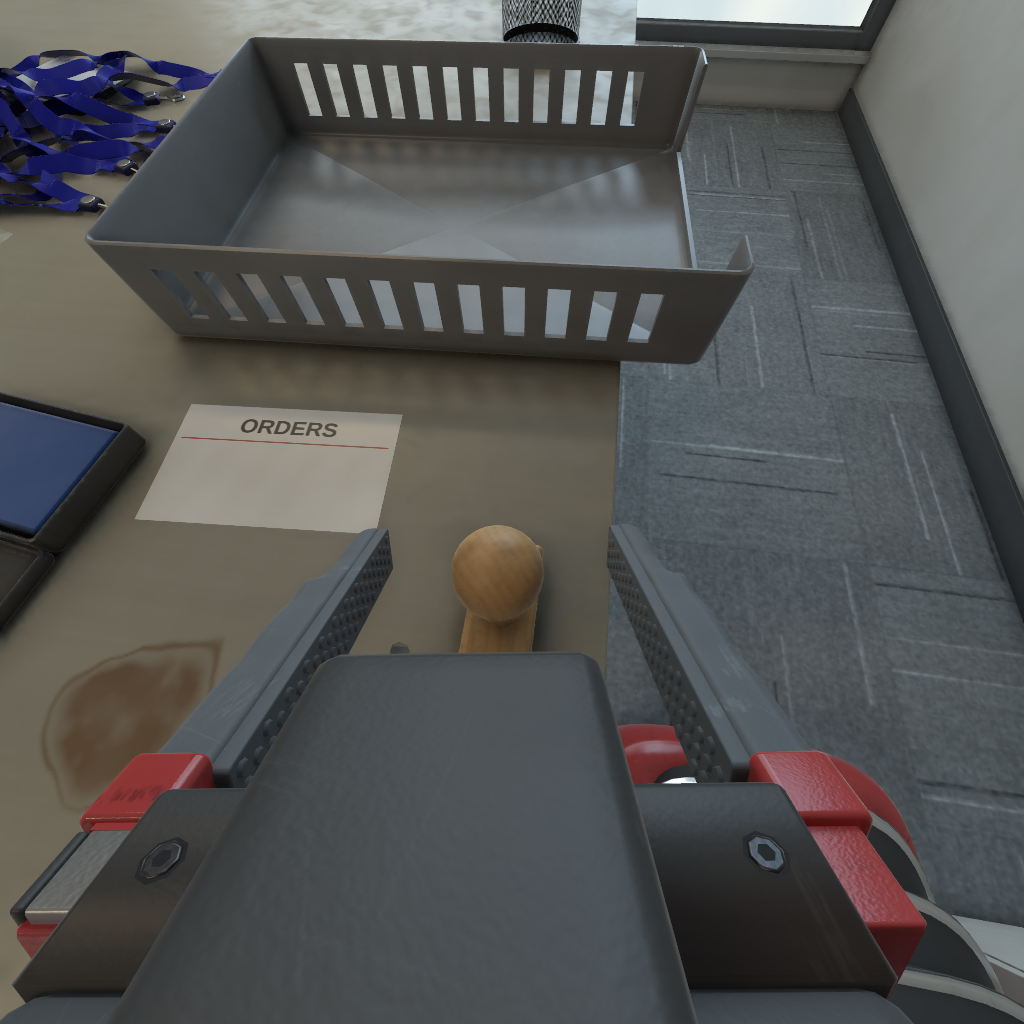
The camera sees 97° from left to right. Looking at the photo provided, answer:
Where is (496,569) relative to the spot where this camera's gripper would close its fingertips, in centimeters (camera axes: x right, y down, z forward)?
(0.0, 0.5, -3.0)

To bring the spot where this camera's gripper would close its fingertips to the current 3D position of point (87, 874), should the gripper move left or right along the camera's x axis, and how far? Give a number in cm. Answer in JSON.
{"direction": "left", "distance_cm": 4.9}

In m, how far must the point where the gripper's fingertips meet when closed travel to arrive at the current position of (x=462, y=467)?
0.087

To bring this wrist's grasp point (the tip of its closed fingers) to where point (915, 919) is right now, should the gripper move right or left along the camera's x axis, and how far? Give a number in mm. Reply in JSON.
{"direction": "right", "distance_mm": 52}

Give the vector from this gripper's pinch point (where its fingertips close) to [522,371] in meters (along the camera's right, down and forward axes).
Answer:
(0.011, -0.099, 0.106)

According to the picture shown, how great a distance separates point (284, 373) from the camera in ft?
0.905

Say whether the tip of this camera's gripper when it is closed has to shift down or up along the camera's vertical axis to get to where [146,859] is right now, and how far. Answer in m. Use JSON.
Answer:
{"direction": "down", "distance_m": 0.026}

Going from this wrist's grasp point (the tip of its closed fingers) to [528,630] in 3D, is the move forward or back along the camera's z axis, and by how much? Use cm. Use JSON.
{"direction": "forward", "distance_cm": 2.0}

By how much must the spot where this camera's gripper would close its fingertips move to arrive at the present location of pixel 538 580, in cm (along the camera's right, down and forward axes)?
(1.3, 0.9, -2.4)

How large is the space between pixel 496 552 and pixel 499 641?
0.063m

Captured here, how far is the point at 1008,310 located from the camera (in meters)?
1.065

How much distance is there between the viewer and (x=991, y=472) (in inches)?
41.16

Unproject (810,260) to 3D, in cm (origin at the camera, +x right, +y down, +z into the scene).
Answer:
(98.1, -82.7, 146.8)

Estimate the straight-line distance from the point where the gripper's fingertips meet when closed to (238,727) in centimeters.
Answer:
10.2

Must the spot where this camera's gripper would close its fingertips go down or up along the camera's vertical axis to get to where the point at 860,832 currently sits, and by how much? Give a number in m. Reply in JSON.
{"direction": "down", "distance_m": 0.031}

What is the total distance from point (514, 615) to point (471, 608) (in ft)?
0.047

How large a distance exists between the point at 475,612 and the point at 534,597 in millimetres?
20

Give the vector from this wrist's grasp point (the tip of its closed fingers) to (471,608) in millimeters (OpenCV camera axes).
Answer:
(-8, 18, -23)

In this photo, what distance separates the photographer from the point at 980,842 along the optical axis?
0.774m

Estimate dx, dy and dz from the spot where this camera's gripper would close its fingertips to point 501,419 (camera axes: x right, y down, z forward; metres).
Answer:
(-0.001, -0.067, 0.090)
